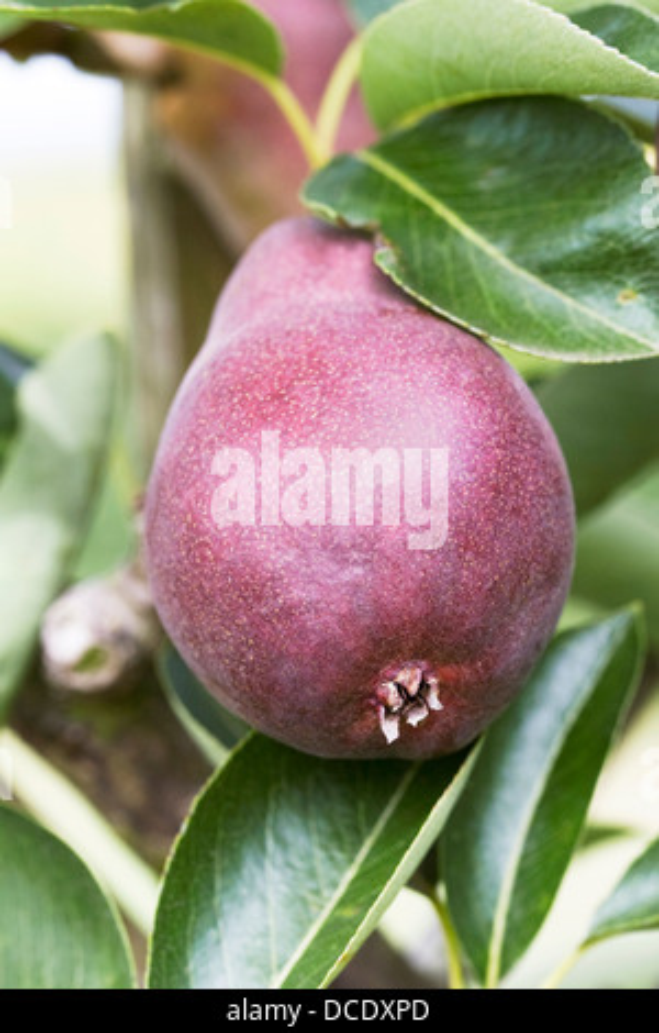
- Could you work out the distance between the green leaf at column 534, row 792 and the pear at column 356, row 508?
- Approx. 96 mm
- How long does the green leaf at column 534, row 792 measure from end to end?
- Approx. 70 mm
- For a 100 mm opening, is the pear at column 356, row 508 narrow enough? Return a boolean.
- True
